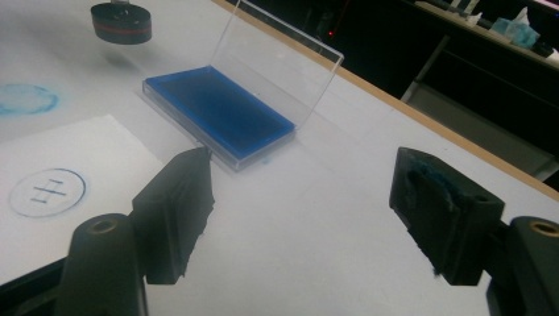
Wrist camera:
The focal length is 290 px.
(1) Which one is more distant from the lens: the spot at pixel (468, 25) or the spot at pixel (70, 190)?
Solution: the spot at pixel (468, 25)
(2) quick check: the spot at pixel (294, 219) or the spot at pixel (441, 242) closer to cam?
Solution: the spot at pixel (441, 242)
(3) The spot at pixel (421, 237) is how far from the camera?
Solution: 82mm
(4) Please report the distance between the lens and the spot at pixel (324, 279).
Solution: 194mm
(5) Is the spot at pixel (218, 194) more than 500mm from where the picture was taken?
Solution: nope
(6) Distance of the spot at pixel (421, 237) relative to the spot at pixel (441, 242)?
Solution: 9mm
